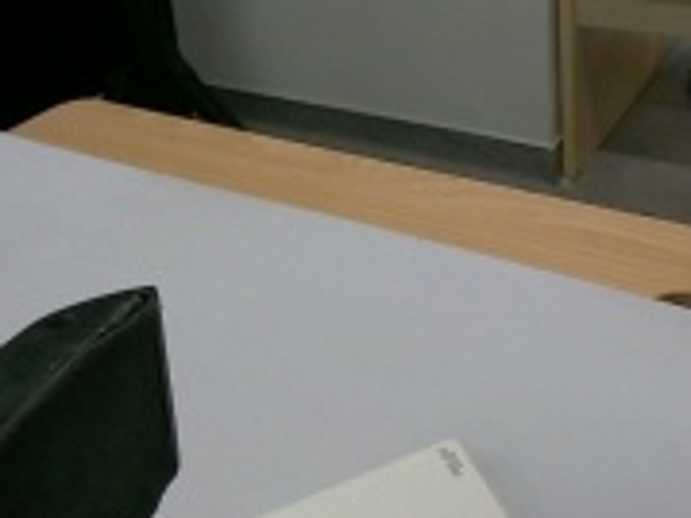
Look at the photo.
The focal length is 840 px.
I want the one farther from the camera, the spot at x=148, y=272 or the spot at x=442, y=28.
spot at x=442, y=28
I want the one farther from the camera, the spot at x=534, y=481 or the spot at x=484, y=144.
spot at x=484, y=144
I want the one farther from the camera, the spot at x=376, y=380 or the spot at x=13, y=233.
spot at x=13, y=233
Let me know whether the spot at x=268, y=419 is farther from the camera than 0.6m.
No.
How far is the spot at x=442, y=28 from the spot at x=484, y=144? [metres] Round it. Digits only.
0.25
